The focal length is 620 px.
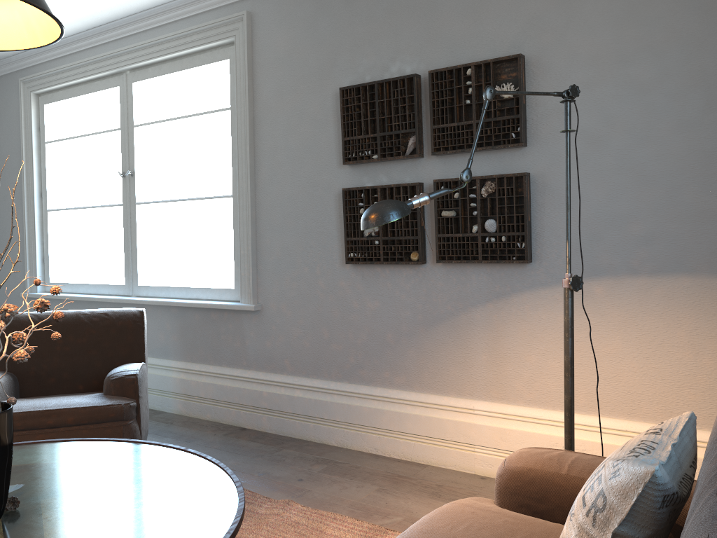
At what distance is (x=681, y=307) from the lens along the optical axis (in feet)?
8.38

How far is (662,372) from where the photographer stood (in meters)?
2.60

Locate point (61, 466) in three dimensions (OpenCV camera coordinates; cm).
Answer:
(-88, 60, 185)

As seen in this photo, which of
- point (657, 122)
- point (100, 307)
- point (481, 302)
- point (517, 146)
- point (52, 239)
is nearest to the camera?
point (657, 122)

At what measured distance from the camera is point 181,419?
4.08 meters

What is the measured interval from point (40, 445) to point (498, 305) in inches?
78.9

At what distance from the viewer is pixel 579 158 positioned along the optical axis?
276 centimetres

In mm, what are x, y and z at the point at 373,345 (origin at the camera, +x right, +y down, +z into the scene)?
(82, 440, 3387)

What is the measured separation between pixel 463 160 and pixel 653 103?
87 centimetres

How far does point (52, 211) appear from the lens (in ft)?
17.3

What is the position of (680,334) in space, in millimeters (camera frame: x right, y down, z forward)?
(1329, 286, 2559)

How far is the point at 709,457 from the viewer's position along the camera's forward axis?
3.30 ft

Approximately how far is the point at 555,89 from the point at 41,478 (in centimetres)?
250

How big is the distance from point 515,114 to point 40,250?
164 inches

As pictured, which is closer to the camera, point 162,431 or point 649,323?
point 649,323

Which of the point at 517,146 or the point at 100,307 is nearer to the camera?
the point at 517,146

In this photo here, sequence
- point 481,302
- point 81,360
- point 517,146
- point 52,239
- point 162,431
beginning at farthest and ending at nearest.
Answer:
1. point 52,239
2. point 162,431
3. point 81,360
4. point 481,302
5. point 517,146

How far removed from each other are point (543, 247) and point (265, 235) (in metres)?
1.70

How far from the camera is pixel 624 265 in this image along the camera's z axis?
2670 mm

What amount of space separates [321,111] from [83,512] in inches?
99.6

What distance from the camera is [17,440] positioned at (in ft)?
8.60

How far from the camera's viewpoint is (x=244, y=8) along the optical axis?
3817 millimetres

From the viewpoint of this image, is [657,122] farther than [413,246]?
No
